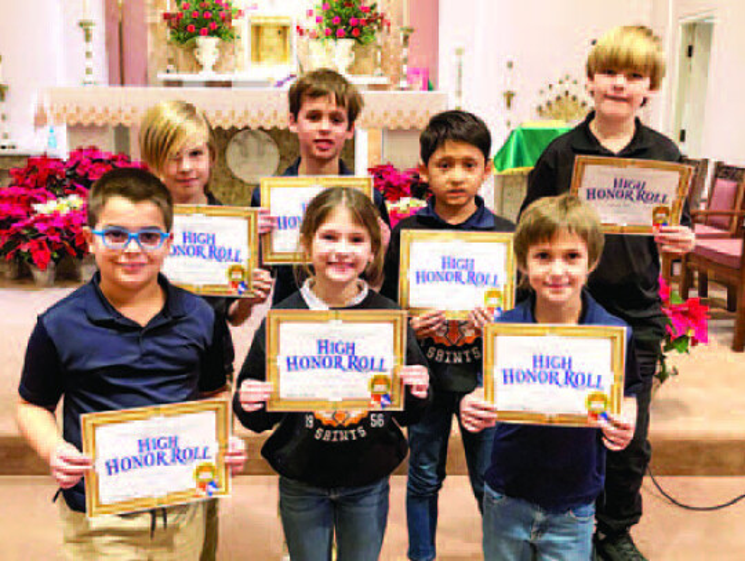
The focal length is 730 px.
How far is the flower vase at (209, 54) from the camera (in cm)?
734.4
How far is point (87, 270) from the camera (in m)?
5.625
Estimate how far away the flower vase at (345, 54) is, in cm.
661.3
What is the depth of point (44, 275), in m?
5.512
